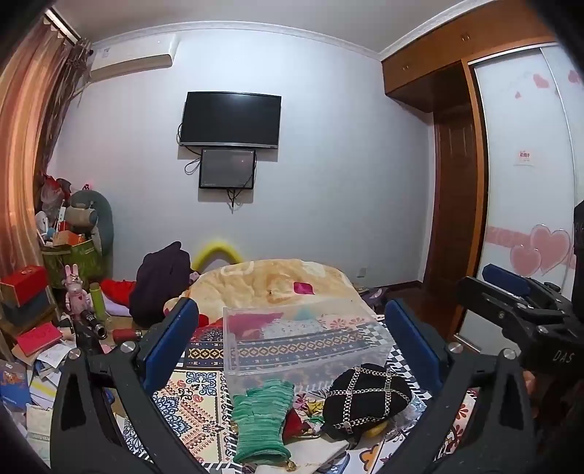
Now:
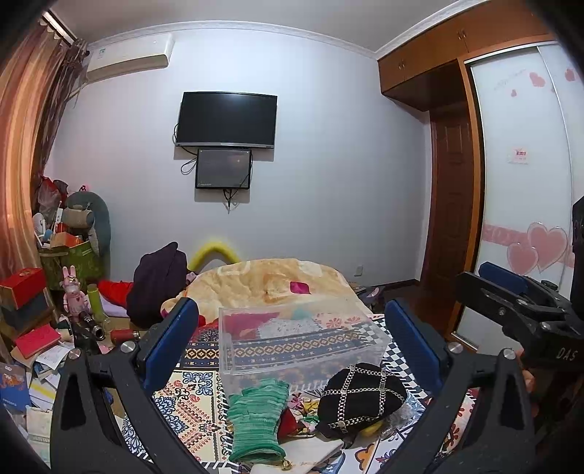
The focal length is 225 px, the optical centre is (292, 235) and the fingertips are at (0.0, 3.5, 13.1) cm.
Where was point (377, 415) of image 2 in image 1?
[383, 416]
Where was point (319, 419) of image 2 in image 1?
[324, 420]
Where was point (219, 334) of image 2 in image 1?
[223, 334]
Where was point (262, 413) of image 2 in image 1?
[267, 413]
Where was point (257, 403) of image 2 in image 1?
[262, 404]
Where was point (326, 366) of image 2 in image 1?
[331, 366]
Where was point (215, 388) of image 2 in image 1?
[219, 389]
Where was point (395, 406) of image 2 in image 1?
[400, 407]
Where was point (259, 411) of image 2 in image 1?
[264, 412]
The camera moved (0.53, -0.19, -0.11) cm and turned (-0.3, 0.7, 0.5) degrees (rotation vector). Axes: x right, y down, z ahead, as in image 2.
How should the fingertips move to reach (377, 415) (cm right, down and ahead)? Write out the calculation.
Same point in image 1: (383, 416)
Lens distortion: too large to triangulate
Depth ≈ 17.7 cm
Right of the camera ≈ 9.5 cm
Down from the camera ≈ 20.3 cm
From the fingertips = (right, down, depth) - fingertips = (9.5, 20.3, 17.7) - (0.0, 3.5, 13.1) = (9.5, 16.8, 4.6) cm
Between the fingers? no
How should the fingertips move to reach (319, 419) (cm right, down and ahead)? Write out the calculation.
Same point in image 1: (324, 420)
Lens distortion: too large to triangulate
Depth ≈ 19.8 cm
Right of the camera ≈ 3.2 cm
Down from the camera ≈ 21.8 cm
From the fingertips = (right, down, depth) - fingertips = (3.2, 21.8, 19.8) - (0.0, 3.5, 13.1) = (3.2, 18.3, 6.7) cm
Between the fingers? no
